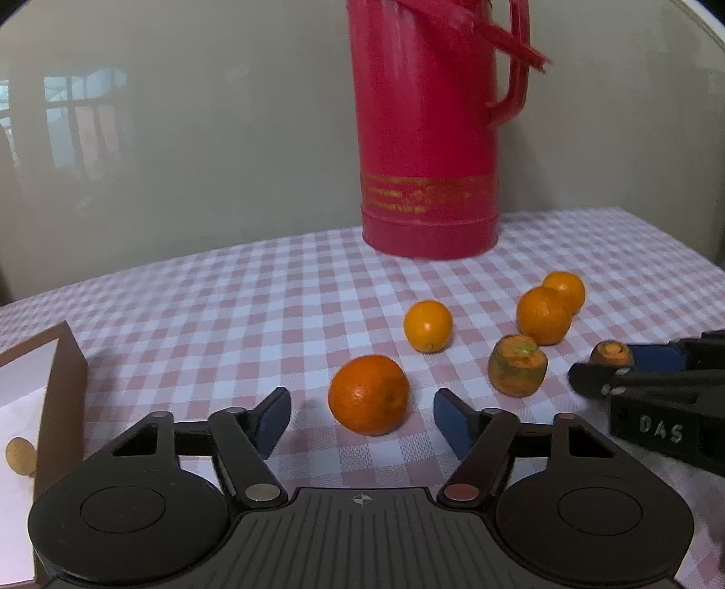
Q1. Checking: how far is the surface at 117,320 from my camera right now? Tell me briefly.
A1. From where the picture was taken, the surface at 117,320 is about 273 mm away.

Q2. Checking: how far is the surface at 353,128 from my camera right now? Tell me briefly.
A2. From where the picture was taken, the surface at 353,128 is about 375 mm away.

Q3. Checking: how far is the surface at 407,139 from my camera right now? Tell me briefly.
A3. From where the picture was taken, the surface at 407,139 is about 269 mm away.

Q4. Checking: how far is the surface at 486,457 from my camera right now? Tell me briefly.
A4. From where the picture was taken, the surface at 486,457 is about 73 mm away.

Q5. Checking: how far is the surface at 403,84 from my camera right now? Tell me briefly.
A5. From where the picture was taken, the surface at 403,84 is about 240 mm away.

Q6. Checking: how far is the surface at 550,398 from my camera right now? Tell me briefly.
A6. From where the picture was taken, the surface at 550,398 is about 167 mm away.

